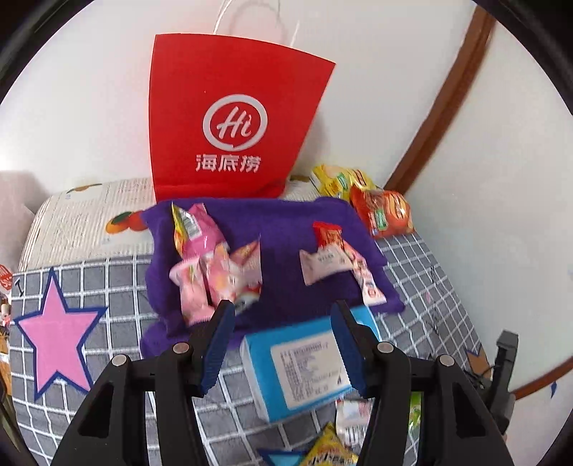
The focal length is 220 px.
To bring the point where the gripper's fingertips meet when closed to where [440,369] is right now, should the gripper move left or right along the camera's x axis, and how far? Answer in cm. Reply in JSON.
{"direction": "right", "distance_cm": 5.8}

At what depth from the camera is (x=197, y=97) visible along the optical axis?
0.199 metres

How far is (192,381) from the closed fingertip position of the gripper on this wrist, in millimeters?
77

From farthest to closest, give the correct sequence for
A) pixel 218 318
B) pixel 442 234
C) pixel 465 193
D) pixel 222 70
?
pixel 442 234
pixel 465 193
pixel 222 70
pixel 218 318

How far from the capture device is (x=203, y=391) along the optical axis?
6.2 cm

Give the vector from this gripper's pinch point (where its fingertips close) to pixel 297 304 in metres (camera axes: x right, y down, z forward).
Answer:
(0.020, 0.039, 0.162)

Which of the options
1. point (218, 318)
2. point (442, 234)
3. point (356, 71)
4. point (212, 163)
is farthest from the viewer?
point (442, 234)

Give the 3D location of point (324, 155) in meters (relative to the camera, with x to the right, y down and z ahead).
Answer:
(0.102, -0.231, 0.503)

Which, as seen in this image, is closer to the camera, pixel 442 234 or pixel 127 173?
pixel 127 173

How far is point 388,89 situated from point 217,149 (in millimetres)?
439

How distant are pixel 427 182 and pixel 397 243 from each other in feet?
1.039

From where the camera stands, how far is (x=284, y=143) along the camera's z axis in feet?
0.986

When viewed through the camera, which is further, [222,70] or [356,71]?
[356,71]

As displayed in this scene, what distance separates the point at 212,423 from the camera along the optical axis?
172 mm

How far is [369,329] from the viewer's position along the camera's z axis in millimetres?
87

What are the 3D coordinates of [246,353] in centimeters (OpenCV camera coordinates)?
(-3.6, 10.1, 19.5)

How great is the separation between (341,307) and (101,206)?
406 millimetres

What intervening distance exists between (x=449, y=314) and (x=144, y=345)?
1.809 ft

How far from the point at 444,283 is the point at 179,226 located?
0.571 meters

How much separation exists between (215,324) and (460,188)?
0.710m

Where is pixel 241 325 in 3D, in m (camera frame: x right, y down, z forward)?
(-0.049, 0.091, 0.249)

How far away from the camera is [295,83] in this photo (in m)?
0.221

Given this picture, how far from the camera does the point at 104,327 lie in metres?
0.188

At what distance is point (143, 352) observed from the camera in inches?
7.27

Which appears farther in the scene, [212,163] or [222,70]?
[212,163]

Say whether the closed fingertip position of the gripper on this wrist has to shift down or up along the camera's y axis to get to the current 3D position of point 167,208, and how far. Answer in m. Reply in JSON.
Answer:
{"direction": "up", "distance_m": 0.093}

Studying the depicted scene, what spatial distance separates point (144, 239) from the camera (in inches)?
11.07
